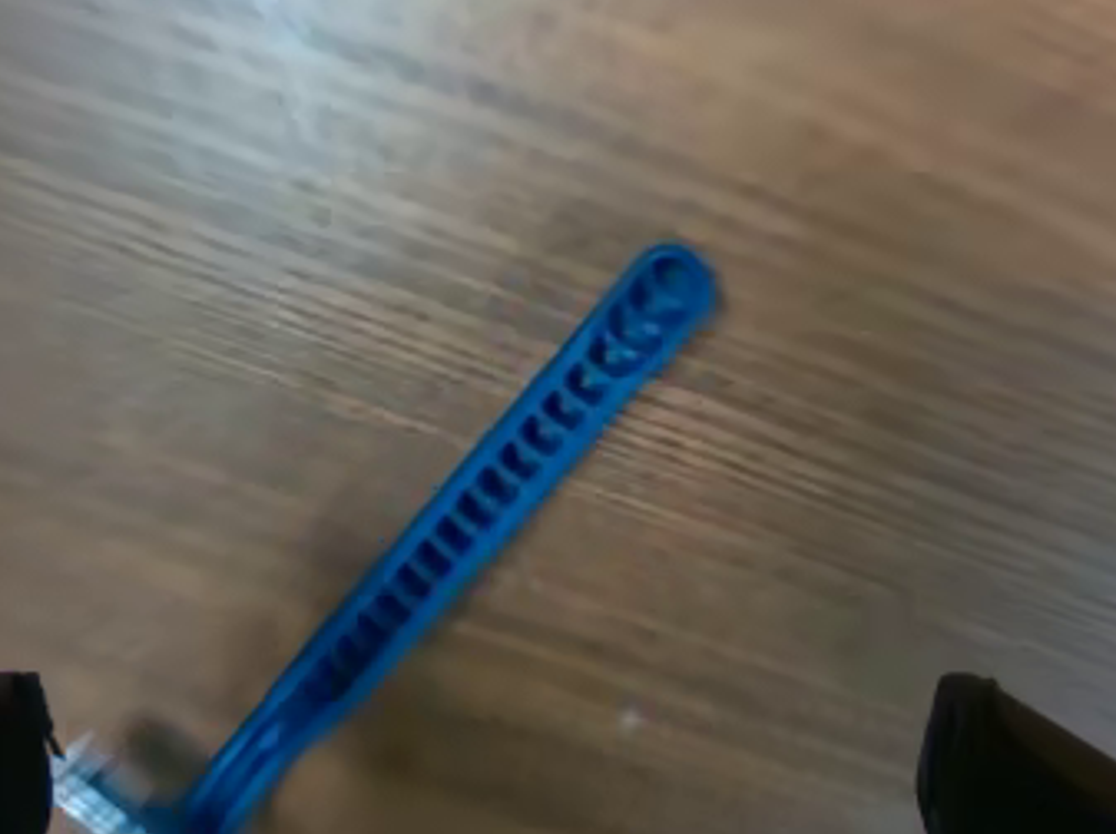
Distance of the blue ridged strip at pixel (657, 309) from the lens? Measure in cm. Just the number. 13.8
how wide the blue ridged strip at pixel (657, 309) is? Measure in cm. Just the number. 1.1
